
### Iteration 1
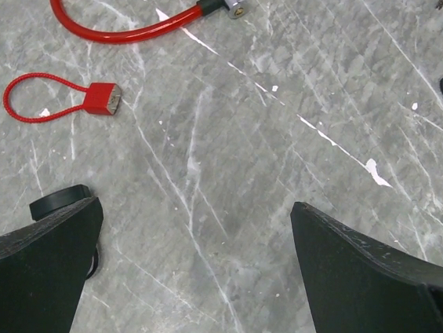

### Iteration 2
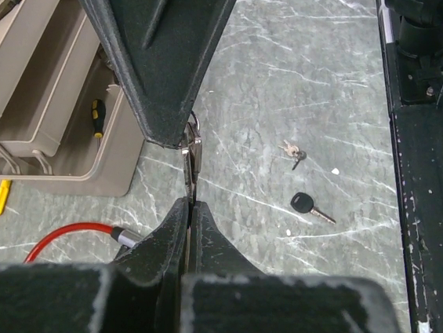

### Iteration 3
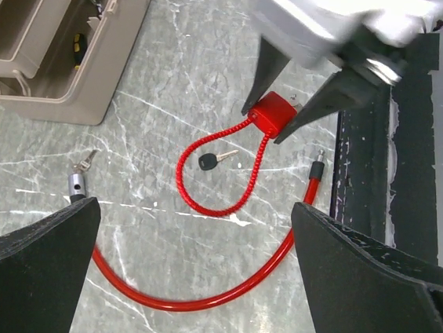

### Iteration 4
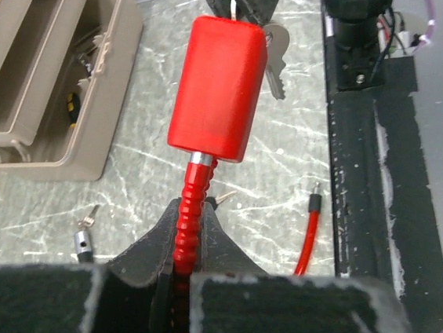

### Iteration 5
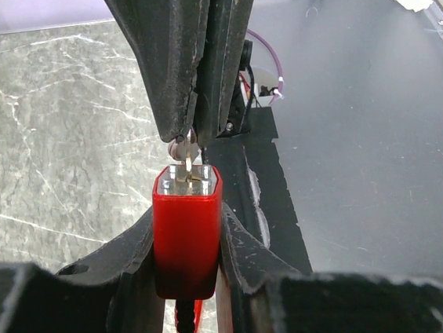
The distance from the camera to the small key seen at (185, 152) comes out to 10 cm.
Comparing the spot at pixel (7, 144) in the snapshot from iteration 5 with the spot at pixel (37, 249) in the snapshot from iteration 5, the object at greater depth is the spot at pixel (7, 144) in the snapshot from iteration 5.
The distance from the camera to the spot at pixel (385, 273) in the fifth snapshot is 46 cm.
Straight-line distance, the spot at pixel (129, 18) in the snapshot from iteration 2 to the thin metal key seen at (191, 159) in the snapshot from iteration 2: 5 cm.
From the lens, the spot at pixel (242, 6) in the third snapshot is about 63 cm away.
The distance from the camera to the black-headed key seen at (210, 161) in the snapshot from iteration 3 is 52 cm.
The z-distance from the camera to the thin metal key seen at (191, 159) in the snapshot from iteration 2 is 13 cm.
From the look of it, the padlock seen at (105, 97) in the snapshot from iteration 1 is 35 cm from the camera.
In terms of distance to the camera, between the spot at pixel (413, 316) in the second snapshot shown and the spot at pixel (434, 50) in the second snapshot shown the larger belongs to the spot at pixel (434, 50) in the second snapshot shown.
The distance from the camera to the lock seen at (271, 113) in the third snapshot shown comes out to 30 cm.
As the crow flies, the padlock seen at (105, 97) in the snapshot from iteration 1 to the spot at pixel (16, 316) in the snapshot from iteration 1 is 30 cm.
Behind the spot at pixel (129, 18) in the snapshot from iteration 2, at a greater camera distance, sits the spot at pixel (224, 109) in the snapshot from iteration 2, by 47 cm.
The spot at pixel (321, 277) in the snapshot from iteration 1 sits 11 cm from the camera.
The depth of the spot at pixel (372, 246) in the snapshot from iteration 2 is 41 cm.
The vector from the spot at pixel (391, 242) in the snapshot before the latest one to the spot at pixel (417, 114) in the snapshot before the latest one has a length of 19 cm.
